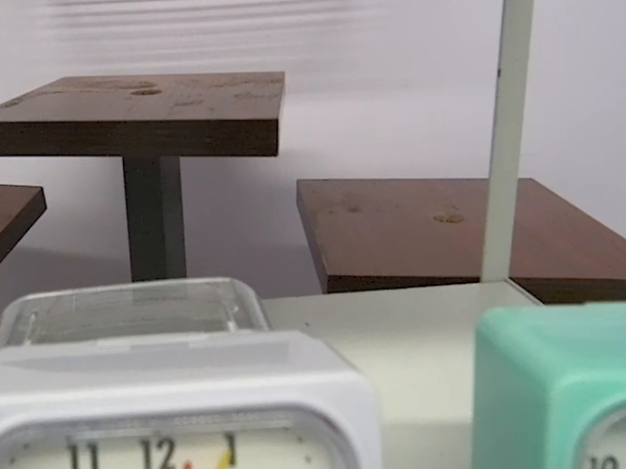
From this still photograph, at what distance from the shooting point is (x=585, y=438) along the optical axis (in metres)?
0.111

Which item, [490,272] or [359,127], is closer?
[490,272]

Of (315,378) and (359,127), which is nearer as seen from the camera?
(315,378)

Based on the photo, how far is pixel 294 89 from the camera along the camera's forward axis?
52.5 centimetres

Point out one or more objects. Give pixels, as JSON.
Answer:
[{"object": "clear-topped dark clock", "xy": [126, 316]}]

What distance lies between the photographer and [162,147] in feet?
0.908

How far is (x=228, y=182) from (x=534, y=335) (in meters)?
0.432

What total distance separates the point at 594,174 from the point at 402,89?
171 mm

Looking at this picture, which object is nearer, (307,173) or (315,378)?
(315,378)

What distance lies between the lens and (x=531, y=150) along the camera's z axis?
57.5 centimetres

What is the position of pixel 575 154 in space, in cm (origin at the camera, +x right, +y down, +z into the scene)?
(20.0, -6.1, 58.2)

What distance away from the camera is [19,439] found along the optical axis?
69mm

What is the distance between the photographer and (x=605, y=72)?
1.857 feet

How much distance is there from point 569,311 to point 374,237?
21.5cm

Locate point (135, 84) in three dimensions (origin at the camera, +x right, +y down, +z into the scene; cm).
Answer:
(-10.7, -8.4, 37.1)

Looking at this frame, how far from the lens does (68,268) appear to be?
1.743 ft

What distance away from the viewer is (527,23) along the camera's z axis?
0.272 metres

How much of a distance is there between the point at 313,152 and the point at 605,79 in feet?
0.751
